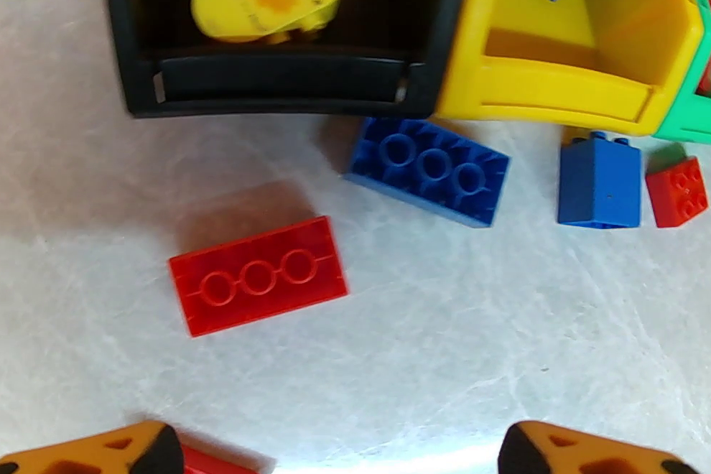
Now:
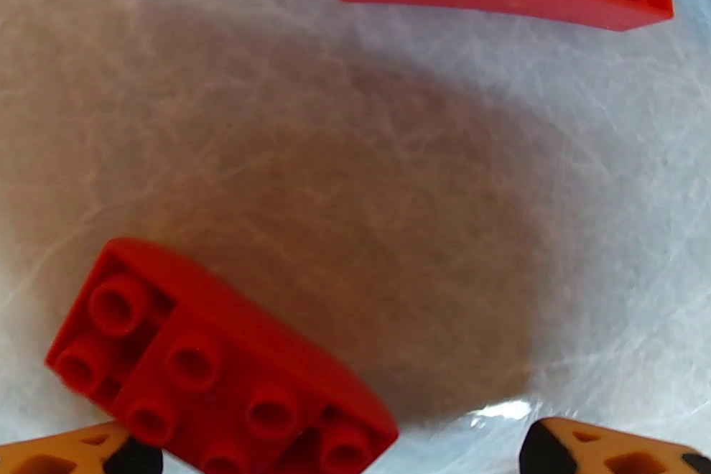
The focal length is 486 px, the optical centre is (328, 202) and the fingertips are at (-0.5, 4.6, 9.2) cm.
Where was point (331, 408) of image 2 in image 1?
out of view
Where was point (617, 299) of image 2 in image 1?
[391, 412]
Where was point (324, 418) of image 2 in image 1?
out of view
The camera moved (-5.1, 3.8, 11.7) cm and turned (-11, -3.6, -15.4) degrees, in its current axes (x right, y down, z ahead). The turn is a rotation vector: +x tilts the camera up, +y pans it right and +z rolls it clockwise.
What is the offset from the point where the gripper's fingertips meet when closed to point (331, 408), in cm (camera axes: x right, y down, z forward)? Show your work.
Match in image 1: out of view, so can't triangulate
Estimated depth ≈ 8.1 cm
Right of the camera ≈ 0.1 cm
Down from the camera ≈ 3.7 cm
From the fingertips = (right, down, depth) - fingertips = (0.1, 3.7, 8.1) - (-0.5, 4.6, 9.2) = (0.6, -0.9, -1.1) cm
If I closed now, would that point be between the fingertips? maybe
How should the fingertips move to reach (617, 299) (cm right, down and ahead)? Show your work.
Match in image 1: (391, 412)
Lens distortion: too large to triangulate
Estimated depth ≈ 10.1 cm
Right of the camera ≈ 7.2 cm
Down from the camera ≈ 2.4 cm
From the fingertips = (right, down, depth) - fingertips = (7.2, 2.4, 10.1) - (-0.5, 4.6, 9.2) = (7.7, -2.2, 0.9) cm
If I closed now, would that point be between the fingertips? no
